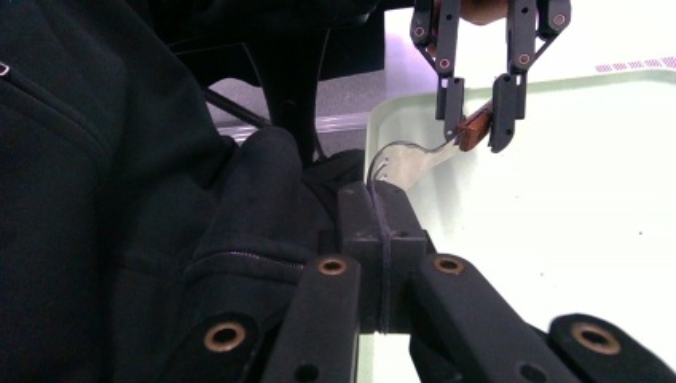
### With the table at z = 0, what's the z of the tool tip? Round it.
Roughly 12 centimetres.

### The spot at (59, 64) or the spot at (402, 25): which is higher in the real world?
The spot at (59, 64).

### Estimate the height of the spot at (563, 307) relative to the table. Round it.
Roughly 0 centimetres.

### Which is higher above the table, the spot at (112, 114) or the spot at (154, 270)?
The spot at (112, 114).

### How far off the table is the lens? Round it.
Roughly 21 centimetres.

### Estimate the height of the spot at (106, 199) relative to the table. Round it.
Roughly 6 centimetres.

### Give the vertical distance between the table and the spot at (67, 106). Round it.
Roughly 13 centimetres.

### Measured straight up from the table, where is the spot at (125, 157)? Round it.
Roughly 7 centimetres.

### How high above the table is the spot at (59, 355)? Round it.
Roughly 5 centimetres.

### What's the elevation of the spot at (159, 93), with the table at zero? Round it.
Roughly 9 centimetres.

